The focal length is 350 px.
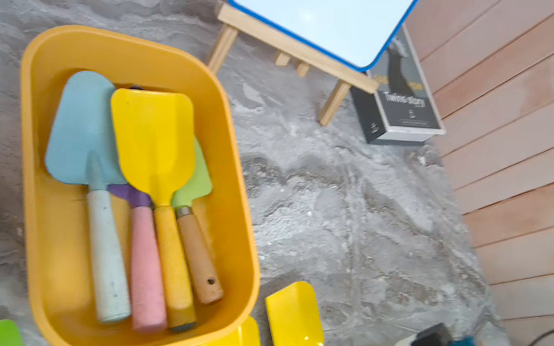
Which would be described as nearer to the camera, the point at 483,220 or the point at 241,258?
the point at 241,258

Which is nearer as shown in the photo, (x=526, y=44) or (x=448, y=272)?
(x=448, y=272)

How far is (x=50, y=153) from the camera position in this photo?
0.279 metres

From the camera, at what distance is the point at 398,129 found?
550 mm

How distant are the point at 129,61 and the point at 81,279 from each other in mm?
185

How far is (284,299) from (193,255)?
0.351 feet

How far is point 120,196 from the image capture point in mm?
315

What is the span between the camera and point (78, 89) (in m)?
0.295

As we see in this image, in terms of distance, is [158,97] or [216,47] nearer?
[158,97]

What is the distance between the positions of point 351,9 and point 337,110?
126 millimetres

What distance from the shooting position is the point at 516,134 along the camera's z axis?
2.103 ft

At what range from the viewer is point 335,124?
53.2 cm

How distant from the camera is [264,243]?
383 millimetres

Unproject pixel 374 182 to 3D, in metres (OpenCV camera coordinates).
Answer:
(0.148, 0.016, 0.535)

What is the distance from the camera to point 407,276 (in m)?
0.500

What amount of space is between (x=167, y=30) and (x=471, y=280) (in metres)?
0.592

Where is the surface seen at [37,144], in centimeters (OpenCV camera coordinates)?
(-19.2, -2.0, 28.1)

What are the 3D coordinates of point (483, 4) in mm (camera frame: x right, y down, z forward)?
(380, -286, 681)

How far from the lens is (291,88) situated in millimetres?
504

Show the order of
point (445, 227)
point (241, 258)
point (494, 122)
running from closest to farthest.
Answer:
point (241, 258) → point (445, 227) → point (494, 122)

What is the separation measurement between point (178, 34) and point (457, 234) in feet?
1.783

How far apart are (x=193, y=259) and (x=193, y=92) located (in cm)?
16.2

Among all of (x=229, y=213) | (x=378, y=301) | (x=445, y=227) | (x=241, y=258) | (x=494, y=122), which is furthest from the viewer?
(x=494, y=122)
